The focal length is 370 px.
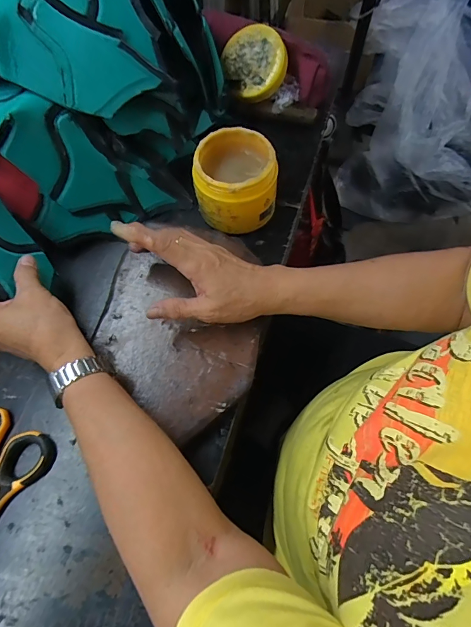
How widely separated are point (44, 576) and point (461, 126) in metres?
1.52

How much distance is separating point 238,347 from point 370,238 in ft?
3.55

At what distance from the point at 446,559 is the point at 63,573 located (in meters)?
0.31

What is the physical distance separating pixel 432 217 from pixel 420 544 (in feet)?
4.44

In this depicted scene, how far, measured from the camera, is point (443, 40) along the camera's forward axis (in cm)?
114.6

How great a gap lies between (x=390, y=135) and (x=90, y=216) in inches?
45.56

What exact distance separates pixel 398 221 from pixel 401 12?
2.070ft

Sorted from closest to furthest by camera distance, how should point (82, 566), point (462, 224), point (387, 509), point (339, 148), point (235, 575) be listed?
point (387, 509) → point (235, 575) → point (82, 566) → point (462, 224) → point (339, 148)

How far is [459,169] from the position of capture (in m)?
1.18

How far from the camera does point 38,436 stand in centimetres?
36.2

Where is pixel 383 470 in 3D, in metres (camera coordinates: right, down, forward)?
(0.098, 0.104, 0.246)

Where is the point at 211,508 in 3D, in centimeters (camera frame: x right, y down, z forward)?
(-1.9, 15.4, 29.2)

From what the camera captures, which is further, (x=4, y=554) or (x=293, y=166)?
(x=293, y=166)

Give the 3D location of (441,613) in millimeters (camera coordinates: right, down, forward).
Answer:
(90, 132, 163)

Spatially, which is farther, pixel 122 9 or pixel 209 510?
pixel 122 9

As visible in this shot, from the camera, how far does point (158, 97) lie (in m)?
0.41

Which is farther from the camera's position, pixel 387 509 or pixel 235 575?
pixel 235 575

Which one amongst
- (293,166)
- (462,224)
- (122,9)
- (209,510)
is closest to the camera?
(209,510)

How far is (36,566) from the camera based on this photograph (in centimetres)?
32.7

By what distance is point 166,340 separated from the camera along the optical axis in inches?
15.44

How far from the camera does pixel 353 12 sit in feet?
3.92

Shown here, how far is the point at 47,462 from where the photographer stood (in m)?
0.36

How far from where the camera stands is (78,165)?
404 mm
